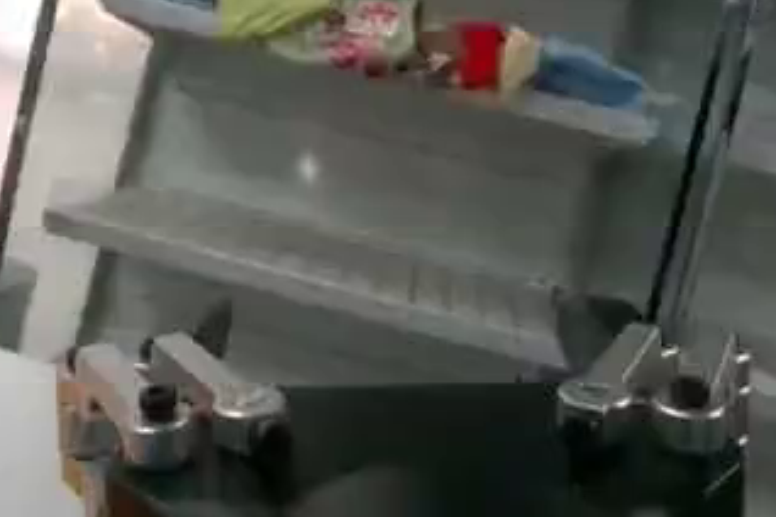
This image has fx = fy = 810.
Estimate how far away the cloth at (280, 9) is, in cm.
127.3
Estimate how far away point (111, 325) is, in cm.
163.1
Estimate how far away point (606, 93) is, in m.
1.249
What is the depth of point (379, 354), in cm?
158.6
